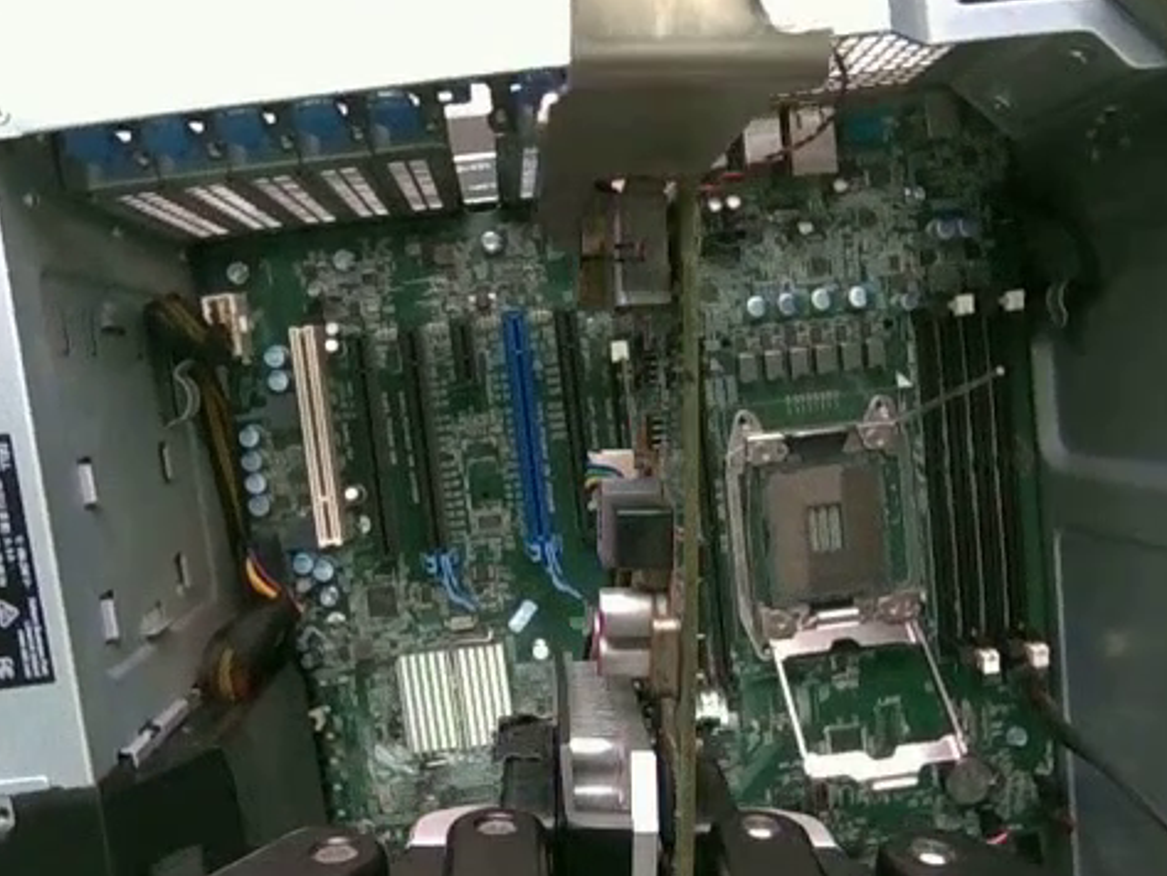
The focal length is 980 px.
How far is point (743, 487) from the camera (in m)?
0.394
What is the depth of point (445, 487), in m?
0.390
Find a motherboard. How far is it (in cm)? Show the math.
Location: (445, 423)
Edge pixels: (264, 557), (1033, 461)
Size in the image = sqrt((1033 - 264)^2 + (557 - 461)^2) = 775 px
Physical size ≈ 31.2 cm
Distance = focal length * physical size / size in the image = 980 * 31.2 / 775 = 39.5 cm
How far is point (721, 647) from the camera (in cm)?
39.5
